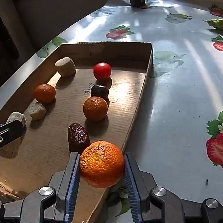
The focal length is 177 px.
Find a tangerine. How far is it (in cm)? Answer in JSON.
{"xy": [102, 164], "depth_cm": 10.7}
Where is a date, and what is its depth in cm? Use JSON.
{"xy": [78, 134], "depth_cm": 19.9}
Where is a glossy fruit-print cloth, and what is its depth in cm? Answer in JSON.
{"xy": [204, 91], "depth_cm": 23.2}
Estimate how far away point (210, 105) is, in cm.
21.3
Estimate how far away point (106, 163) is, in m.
0.108
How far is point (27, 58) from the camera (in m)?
1.835
